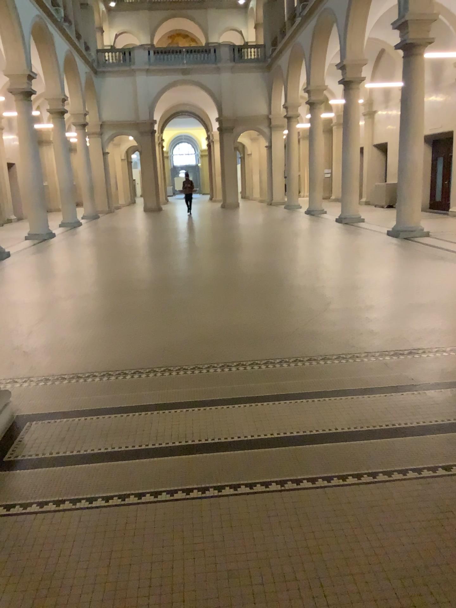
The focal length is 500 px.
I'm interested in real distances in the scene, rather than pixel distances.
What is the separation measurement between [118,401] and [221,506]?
4.79ft

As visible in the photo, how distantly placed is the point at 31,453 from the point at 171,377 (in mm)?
1301

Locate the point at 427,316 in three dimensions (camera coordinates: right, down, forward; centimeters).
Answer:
(197, 18, 495)

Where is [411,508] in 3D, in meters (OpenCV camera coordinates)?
(0.85, 0.97, 2.33)

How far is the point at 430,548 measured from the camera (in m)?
2.09

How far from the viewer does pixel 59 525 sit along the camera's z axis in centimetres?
233

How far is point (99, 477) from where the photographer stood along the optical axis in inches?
106

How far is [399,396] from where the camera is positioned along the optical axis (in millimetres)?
3494

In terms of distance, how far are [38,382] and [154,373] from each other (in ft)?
3.03

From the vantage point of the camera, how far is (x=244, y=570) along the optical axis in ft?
6.57

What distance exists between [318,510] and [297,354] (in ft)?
6.81

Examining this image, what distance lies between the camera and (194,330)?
498 cm

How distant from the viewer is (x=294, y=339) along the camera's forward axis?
183 inches

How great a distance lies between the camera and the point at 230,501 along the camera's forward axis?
2.42m

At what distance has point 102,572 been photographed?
2.03m

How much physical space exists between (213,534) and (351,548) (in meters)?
0.59

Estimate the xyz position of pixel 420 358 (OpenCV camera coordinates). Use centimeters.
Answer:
(158, 50, 413)
